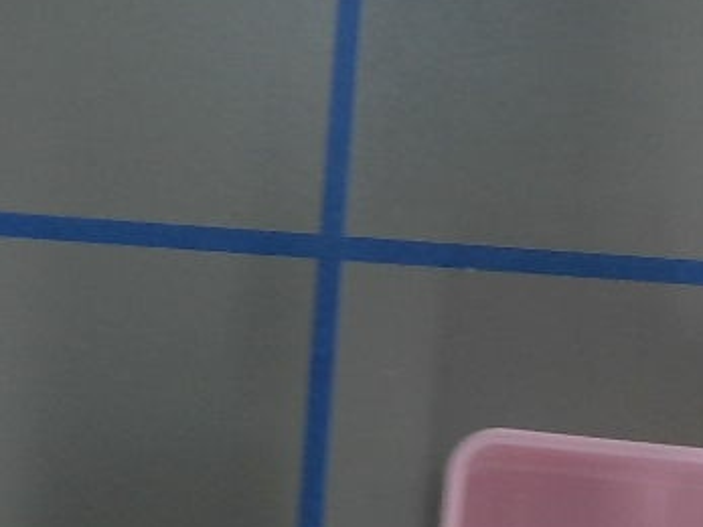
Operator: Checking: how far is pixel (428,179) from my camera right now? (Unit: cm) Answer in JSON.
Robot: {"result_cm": 38.7}
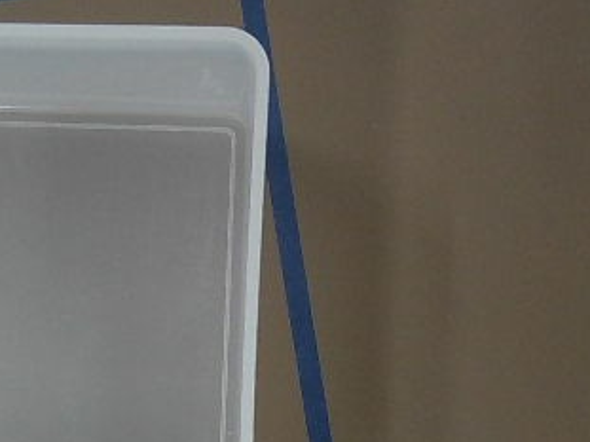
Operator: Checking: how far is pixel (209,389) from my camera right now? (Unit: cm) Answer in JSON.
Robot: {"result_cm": 38.4}
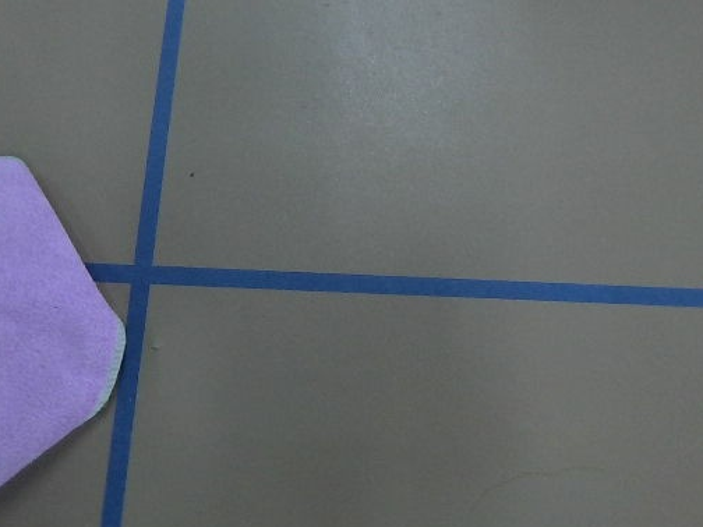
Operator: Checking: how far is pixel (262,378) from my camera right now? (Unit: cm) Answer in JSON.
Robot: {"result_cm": 33.4}
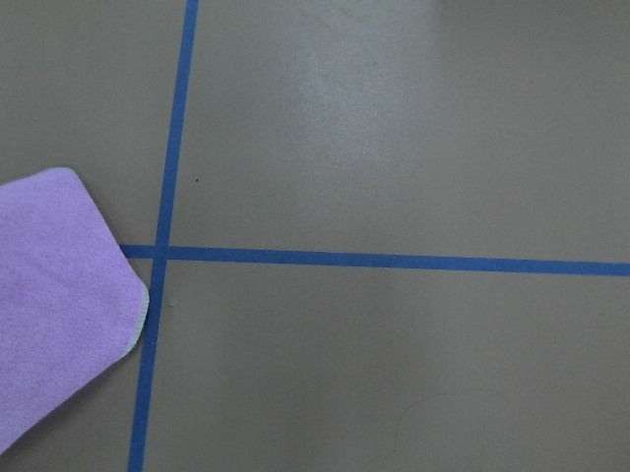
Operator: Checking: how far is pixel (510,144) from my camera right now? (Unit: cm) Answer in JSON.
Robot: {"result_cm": 36.2}
